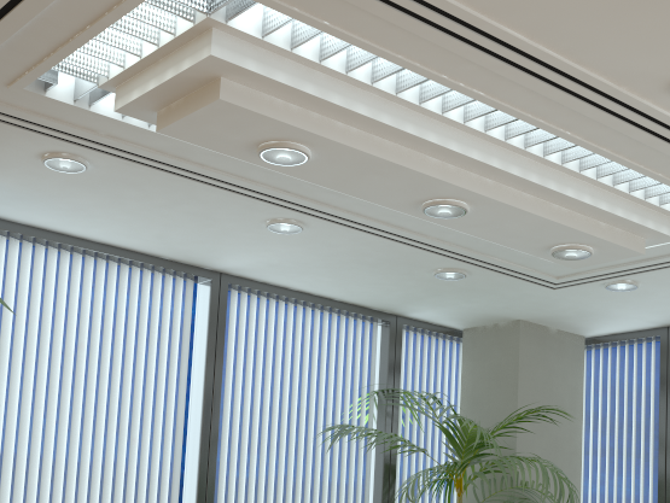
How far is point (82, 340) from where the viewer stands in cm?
661

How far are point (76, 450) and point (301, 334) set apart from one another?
1.98m

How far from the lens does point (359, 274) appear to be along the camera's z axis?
7094 millimetres

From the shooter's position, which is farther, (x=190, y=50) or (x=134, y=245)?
(x=134, y=245)

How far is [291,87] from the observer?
4.13 metres

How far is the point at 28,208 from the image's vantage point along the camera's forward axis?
6.09 meters

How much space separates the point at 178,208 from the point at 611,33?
285cm

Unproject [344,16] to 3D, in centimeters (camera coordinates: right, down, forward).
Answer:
(3, -79, 380)

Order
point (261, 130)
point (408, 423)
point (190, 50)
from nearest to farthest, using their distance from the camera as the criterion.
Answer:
1. point (190, 50)
2. point (261, 130)
3. point (408, 423)

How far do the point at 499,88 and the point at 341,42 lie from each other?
66cm

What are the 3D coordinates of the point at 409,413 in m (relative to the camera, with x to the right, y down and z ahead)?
(0.59, 1.27, 8.32)

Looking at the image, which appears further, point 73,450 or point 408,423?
point 408,423

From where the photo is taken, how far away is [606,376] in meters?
8.59

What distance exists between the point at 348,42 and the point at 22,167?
2.21 meters

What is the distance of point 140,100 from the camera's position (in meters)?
4.32

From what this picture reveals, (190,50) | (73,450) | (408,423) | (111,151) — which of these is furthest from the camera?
(408,423)

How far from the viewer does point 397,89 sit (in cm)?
438

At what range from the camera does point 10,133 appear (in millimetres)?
5013

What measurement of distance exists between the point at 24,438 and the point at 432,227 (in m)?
2.70

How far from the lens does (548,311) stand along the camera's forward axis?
783 cm

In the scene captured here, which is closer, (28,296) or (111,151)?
(111,151)

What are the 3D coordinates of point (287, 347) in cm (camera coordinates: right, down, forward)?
(-34, 69, 761)

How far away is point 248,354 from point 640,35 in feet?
13.7
